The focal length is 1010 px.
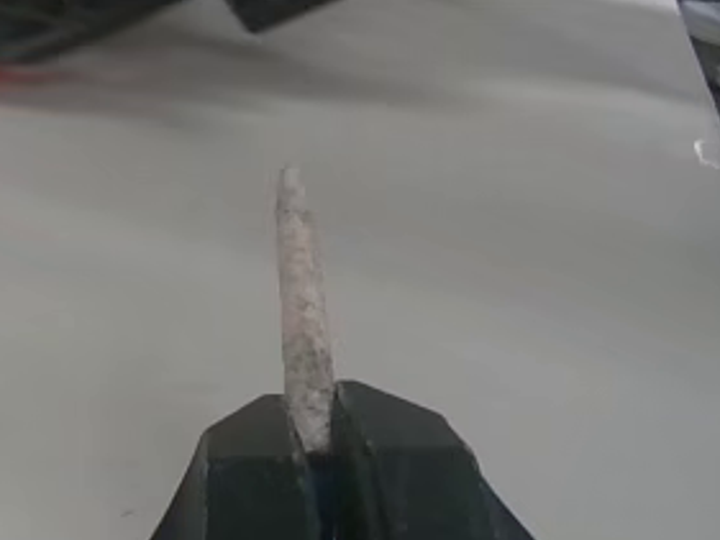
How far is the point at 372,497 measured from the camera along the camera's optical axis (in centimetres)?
7.4

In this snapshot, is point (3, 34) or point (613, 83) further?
point (613, 83)

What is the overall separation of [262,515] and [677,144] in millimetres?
215

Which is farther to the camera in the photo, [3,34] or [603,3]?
[603,3]

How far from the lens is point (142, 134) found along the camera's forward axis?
0.731 ft

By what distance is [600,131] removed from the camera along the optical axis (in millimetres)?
262

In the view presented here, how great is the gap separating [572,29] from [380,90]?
0.254 feet

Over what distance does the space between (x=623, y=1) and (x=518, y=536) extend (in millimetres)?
283

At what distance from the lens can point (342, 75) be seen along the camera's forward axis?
0.261 m

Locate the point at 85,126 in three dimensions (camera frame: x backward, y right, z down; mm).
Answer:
(-221, -61, -32)

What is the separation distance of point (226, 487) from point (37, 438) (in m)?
0.090

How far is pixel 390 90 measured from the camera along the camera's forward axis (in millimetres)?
260

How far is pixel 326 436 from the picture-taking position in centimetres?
8.7

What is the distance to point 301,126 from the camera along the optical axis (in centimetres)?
23.9

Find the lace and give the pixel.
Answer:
(298, 298)

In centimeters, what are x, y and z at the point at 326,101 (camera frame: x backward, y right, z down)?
(-24.9, -0.9, -4.1)

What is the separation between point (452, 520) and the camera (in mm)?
72
